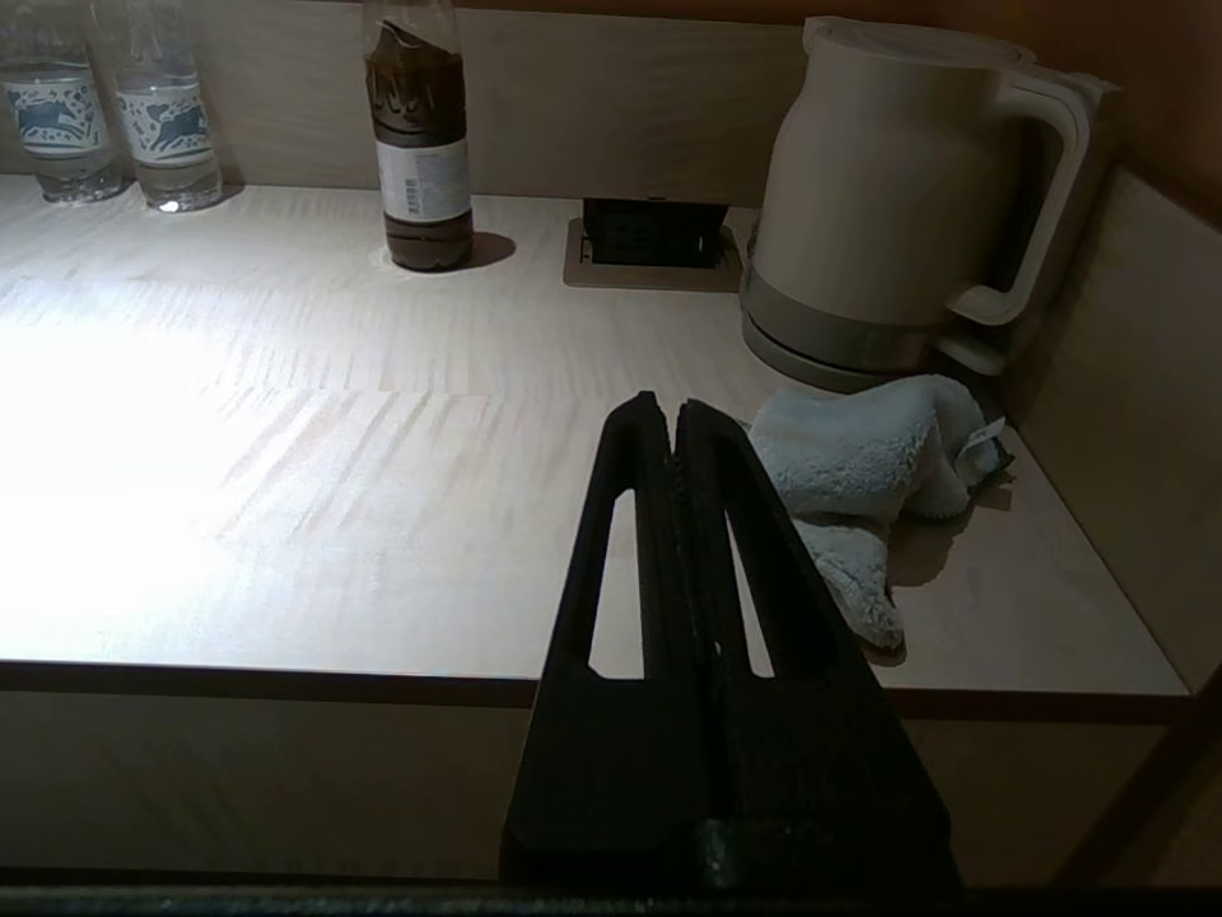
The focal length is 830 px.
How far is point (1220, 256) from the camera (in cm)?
32.5
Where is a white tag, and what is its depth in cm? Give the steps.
Pixel: (420, 173)
Endpoints: (380, 182), (467, 180)
Span in the image = √((467 - 380)² + (182 - 180)²) = 87 px
Physical span ≈ 5.9 cm
Depth = focal length × physical span / span in the image = 830 × 5.9 / 87 = 56.3 cm
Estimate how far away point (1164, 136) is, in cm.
38.3
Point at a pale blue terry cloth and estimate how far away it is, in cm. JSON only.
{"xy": [878, 454], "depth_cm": 35.0}
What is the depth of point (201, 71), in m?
0.664
